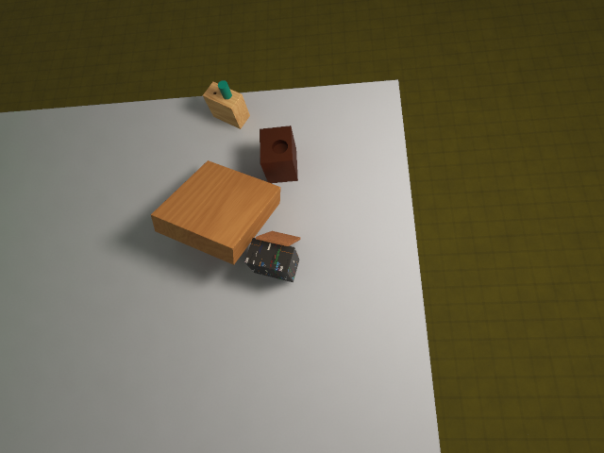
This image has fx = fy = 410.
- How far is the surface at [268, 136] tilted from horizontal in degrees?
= 0
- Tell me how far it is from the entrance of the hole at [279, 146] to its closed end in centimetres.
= 1.2
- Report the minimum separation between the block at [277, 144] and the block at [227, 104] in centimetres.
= 7.6
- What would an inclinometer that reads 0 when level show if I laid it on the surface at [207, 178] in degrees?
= 26
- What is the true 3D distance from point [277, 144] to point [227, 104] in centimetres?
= 12.8
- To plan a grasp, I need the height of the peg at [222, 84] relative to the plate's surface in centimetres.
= 3.0
